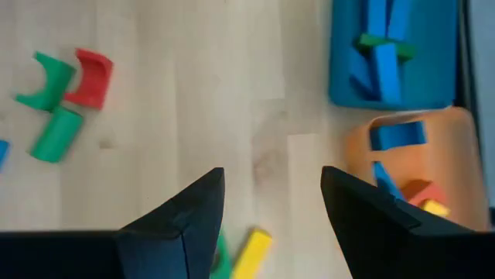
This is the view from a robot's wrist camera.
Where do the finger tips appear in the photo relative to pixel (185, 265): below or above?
Above
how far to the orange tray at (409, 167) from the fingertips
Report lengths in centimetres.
About 31.2 cm
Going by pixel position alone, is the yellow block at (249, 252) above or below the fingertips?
Below
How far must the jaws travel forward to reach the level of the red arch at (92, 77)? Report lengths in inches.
About 8.1 in
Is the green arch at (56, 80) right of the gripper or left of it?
Left
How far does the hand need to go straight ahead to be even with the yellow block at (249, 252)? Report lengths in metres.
About 0.137 m
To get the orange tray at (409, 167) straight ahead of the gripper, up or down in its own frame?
Down
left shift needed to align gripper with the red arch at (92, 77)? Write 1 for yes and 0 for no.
1
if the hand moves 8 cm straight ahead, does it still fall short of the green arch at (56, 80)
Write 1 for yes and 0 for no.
1
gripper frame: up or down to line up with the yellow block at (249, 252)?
Down
